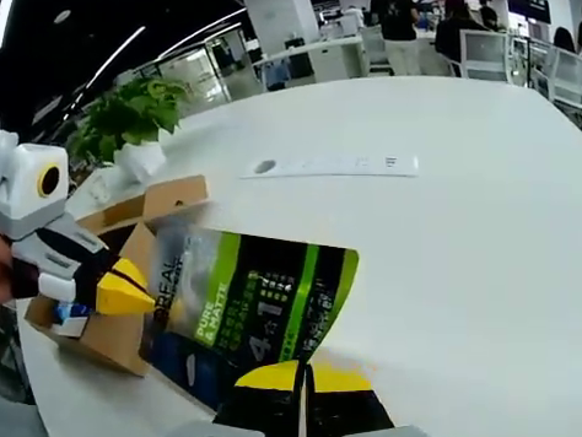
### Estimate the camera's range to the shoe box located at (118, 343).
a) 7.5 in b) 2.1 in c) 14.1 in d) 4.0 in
a)

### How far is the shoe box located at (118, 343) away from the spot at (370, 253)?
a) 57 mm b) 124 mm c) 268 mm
c)

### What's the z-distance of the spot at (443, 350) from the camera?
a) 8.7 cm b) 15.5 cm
b)

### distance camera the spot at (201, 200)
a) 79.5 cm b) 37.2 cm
b)

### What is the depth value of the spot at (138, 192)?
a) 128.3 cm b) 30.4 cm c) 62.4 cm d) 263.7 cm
c)

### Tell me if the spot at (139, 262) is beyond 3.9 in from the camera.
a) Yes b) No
a)

